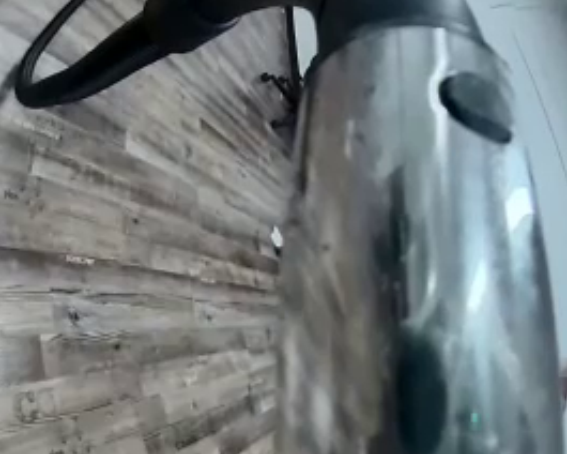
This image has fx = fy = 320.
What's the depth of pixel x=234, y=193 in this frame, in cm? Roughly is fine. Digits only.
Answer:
181
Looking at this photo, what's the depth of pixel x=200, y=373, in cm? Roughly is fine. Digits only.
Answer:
113
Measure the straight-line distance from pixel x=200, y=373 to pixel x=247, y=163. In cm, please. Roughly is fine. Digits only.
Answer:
125
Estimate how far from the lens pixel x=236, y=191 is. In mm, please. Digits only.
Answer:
1840
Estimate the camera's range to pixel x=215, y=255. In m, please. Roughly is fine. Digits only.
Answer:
1.49
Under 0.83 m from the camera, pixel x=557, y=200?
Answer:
No
